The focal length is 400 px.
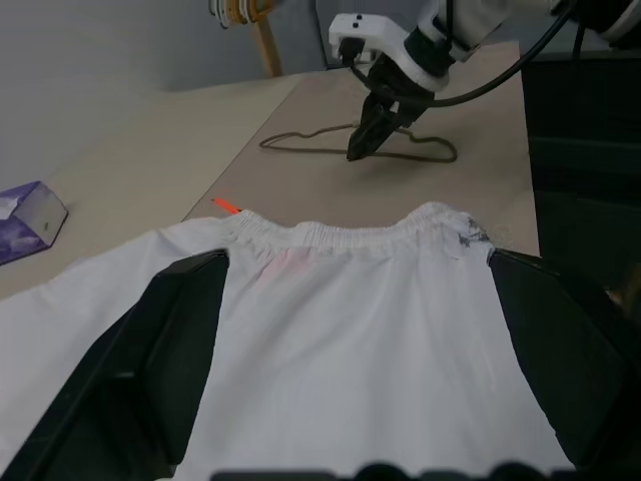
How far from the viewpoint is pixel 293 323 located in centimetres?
30.1

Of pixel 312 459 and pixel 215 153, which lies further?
pixel 215 153

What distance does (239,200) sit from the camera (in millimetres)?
478

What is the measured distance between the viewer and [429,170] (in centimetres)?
41.9

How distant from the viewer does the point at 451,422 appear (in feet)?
0.730

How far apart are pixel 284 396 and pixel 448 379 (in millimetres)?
105

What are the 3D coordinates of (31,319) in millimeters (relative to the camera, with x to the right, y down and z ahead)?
(-261, 70, 353)

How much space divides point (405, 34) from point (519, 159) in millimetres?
165

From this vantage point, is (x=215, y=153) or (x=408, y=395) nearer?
(x=408, y=395)

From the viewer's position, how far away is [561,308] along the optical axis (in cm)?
7.3

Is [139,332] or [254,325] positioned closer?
[139,332]

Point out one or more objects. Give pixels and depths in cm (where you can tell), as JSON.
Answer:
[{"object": "shorts", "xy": [331, 332], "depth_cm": 28.8}, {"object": "wire hanger", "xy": [331, 140]}]

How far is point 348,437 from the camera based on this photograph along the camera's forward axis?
0.757 ft

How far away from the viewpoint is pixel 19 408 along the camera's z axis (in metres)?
0.288

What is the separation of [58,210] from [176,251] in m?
0.277

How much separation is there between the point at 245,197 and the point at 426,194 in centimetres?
21.3

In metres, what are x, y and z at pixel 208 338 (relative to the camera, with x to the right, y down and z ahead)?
(-0.024, 0.021, 0.087)

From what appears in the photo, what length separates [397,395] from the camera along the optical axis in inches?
9.54
